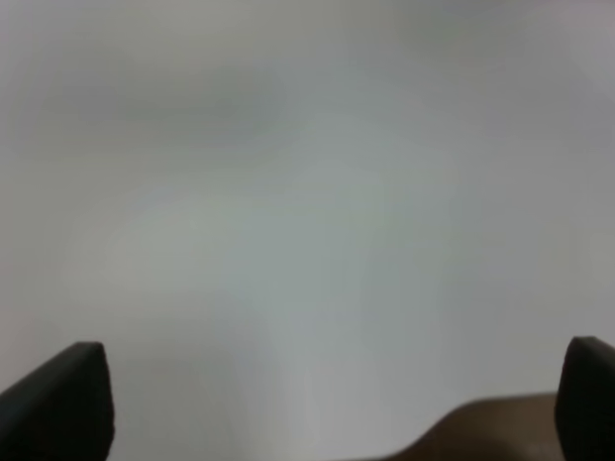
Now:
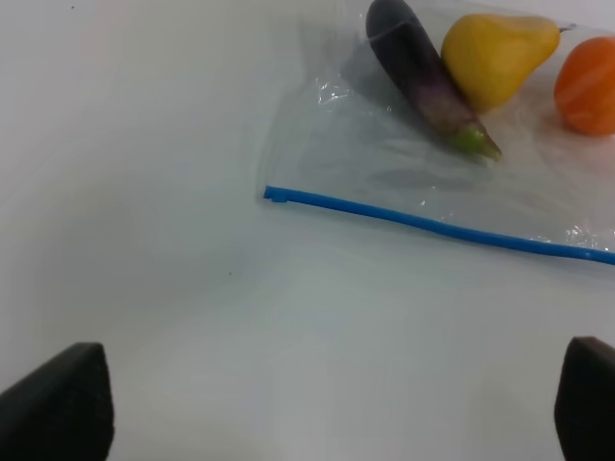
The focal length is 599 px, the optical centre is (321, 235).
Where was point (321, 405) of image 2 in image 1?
[318, 294]
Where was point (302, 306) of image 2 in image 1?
[299, 182]
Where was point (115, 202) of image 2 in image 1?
[76, 47]
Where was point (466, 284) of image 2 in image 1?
[486, 159]
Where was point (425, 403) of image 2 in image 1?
[431, 293]
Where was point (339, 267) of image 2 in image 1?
[342, 136]
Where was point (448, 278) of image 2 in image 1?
[465, 151]
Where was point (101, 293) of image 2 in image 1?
[68, 161]
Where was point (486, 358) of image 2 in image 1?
[501, 245]
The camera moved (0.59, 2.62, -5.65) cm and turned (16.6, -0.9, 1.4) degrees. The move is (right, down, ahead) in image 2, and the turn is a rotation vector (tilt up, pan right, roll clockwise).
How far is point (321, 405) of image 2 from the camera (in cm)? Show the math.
In image 1: (318, 294)
Lens distortion: small
With the camera's turn undone = (318, 294) rotated by (-16.6, 0.9, -1.4) degrees = (331, 480)
Disparity in y = 480 - 405 = 75 px
Pixels from centre = 480 - 235 = 245 px
Depth = (focal length * move down - pixels from centre * move ahead) / disparity = (599 * 2.62 - 245 * (-5.65)) / 75 = (1569.38 - (-1384.25)) / 75 = 2953.63 / 75 = 39.4 cm
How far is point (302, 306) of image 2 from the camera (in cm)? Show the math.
In image 1: (299, 182)
Lens distortion: small
With the camera's turn undone = (299, 182) rotated by (-16.6, 0.9, -1.4) degrees = (309, 358)
Disparity in y = 358 - 306 = 52 px
Pixels from centre = 358 - 235 = 123 px
Depth = (focal length * move down - pixels from centre * move ahead) / disparity = (599 * 2.62 - 123 * (-5.65)) / 52 = (1569.38 - (-694.95)) / 52 = 2264.33 / 52 = 43.5 cm
